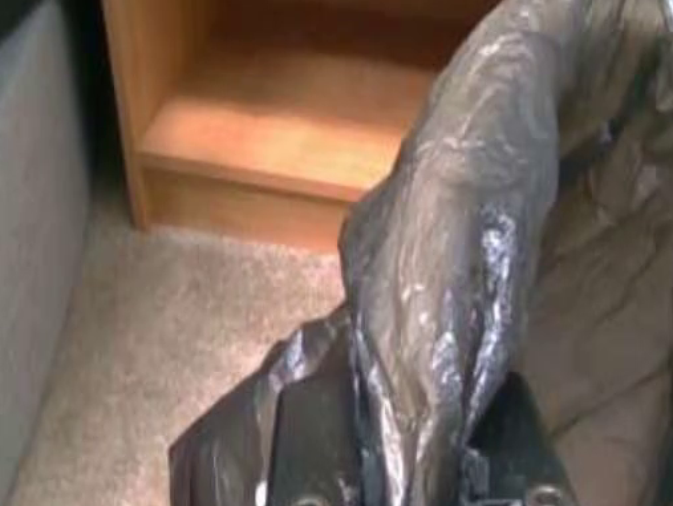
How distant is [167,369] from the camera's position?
0.49 meters

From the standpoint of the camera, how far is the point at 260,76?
0.65 m

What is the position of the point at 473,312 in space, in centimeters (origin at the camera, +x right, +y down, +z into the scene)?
(2.4, 0.8, 11.5)

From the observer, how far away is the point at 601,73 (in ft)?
0.57

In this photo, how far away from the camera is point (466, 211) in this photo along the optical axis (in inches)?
4.88

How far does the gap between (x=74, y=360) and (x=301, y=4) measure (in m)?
0.40

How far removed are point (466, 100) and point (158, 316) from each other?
43.0 cm

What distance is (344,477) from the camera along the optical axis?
0.11 metres

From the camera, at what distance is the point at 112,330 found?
515mm

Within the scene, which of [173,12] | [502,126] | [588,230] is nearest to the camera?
[502,126]

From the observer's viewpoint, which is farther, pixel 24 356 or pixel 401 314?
pixel 24 356

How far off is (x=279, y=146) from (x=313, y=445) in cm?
47.1

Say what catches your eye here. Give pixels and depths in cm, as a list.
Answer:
- dark brown bag (656, 262): 20.0 cm

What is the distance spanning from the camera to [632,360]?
0.677ft

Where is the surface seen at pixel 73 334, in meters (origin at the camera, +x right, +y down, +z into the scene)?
(-0.206, 0.048, 0.507)

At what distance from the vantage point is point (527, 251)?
125 mm

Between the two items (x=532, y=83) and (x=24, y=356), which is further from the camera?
(x=24, y=356)
